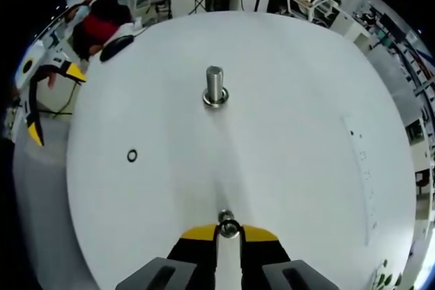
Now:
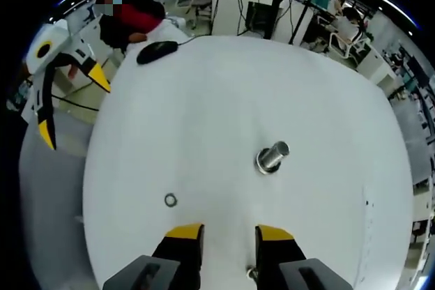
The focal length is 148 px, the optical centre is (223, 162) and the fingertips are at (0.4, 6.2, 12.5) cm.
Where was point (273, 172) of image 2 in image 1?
[223, 105]
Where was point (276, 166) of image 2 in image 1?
[224, 97]
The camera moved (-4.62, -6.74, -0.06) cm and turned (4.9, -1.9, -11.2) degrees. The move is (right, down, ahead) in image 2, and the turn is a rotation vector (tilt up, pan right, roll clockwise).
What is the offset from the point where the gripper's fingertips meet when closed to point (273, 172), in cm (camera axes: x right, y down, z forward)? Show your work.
Same point in image 1: (223, 105)
Lens distortion: small
Corrected for the turn = (223, 105) rotated by (-4.9, 1.9, 11.2) degrees = (237, 120)
Shift in y = 120 - 172 = -52 px
Pixels from centre = 120 - 162 = -42 px
Depth = (focal length * move down - pixels from centre * move ahead) / shift = (148 * (-6.74) - (-42) * (-0.06)) / (-52) = (-997.52 - 2.52) / (-52) = -1000.04 / (-52) = 19.2 cm
Right of the camera: about 6.8 cm
Down from the camera: about 1.4 cm
Offset = (right, down, depth) - fingertips = (6.8, 1.4, 19.2) - (0.4, 6.2, 12.5) = (6.4, -4.8, 6.7) cm
If I closed now, would that point be between the fingertips? no
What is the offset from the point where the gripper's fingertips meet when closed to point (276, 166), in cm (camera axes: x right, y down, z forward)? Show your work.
Same point in image 1: (224, 97)
Lens distortion: small
Corrected for the turn = (224, 97) rotated by (-4.9, 1.9, 11.2) degrees = (240, 113)
Shift in y = 113 - 166 = -53 px
Pixels from centre = 113 - 162 = -49 px
Depth = (focal length * move down - pixels from centre * move ahead) / shift = (148 * (-6.74) - (-49) * (-0.06)) / (-53) = (-997.52 - 2.94) / (-53) = -1000.46 / (-53) = 18.9 cm
Right of the camera: about 7.0 cm
Down from the camera: about 0.5 cm
Offset = (right, down, depth) - fingertips = (7.0, 0.5, 18.9) - (0.4, 6.2, 12.5) = (6.6, -5.7, 6.4) cm
If I closed now, would that point be between the fingertips? no
